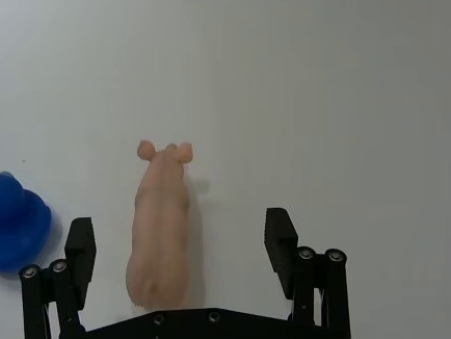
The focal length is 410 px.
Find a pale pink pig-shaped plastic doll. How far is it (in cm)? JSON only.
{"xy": [160, 227], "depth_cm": 20.7}
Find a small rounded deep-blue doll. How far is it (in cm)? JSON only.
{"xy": [5, 220], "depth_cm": 22.3}
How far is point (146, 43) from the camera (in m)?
0.352
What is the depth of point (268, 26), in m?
0.357
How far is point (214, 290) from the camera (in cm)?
22.4
